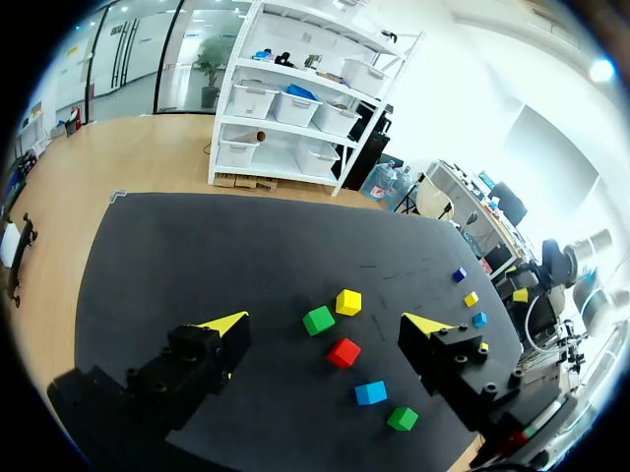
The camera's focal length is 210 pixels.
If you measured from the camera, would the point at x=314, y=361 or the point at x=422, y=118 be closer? the point at x=314, y=361
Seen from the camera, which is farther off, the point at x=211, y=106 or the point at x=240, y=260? the point at x=211, y=106
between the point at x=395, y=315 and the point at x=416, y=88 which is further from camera the point at x=416, y=88
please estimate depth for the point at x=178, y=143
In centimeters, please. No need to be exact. 157 cm
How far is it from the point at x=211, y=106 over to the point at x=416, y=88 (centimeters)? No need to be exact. 278 cm
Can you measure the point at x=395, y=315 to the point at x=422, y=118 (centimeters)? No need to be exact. 279 cm
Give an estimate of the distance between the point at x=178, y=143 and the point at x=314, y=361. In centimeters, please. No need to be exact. 230 cm
